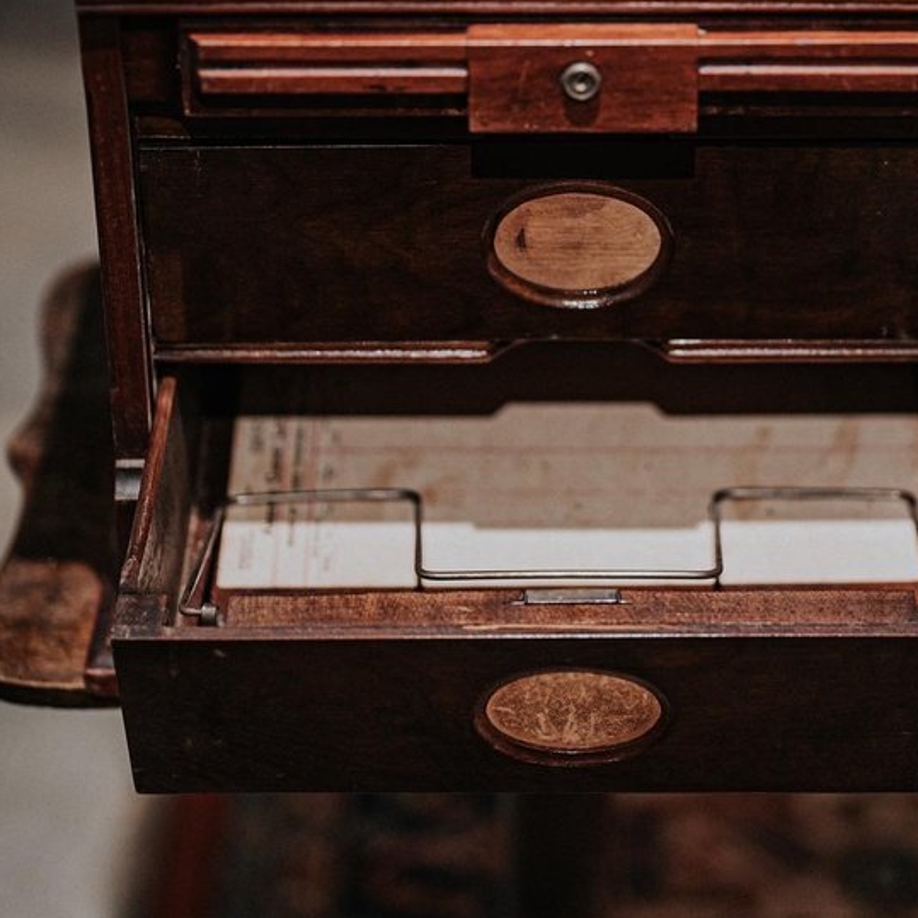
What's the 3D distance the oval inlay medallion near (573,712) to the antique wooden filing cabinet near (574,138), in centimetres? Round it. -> 21 cm
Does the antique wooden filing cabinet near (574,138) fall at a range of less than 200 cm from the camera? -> yes
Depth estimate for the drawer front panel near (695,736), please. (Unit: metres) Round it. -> 1.19 m
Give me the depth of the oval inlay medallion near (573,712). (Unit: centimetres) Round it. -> 118 cm
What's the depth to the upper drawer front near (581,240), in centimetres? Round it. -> 121 cm
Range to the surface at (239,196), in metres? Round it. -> 1.21 m
